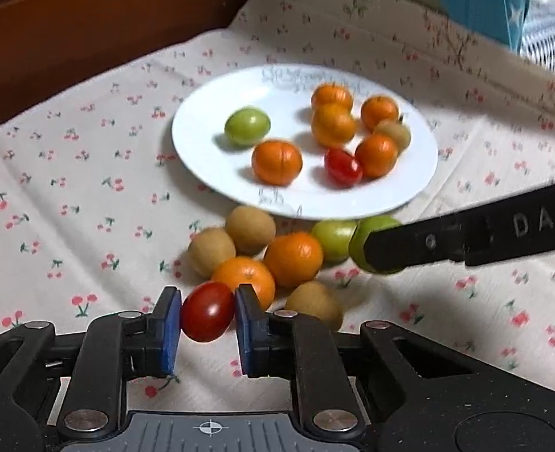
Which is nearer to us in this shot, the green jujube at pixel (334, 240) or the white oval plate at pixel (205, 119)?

The nearer to the camera, of the green jujube at pixel (334, 240) and the white oval plate at pixel (205, 119), is the green jujube.

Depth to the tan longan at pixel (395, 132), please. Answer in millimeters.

Measured from the camera, the tan longan at pixel (395, 132) is 298 mm away.

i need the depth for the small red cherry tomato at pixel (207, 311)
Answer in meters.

The small red cherry tomato at pixel (207, 311) is at a depth of 0.142 m.

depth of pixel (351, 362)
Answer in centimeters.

In this image, the depth of pixel (351, 362) is roughly 9.8 cm.

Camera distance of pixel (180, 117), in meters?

Pixel (180, 117) is at a depth of 0.318 m.

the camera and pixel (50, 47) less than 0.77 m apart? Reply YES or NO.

YES.

